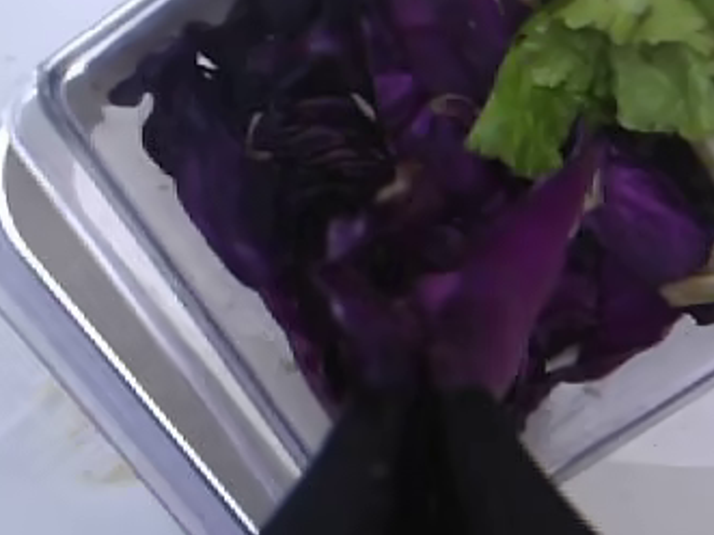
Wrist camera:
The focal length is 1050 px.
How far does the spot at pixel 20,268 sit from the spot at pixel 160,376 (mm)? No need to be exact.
About 45 millimetres.
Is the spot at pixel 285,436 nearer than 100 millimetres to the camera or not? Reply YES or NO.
NO
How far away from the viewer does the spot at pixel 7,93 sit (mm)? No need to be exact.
Around 272 millimetres.
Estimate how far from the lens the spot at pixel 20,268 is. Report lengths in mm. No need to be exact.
The depth is 277 millimetres.
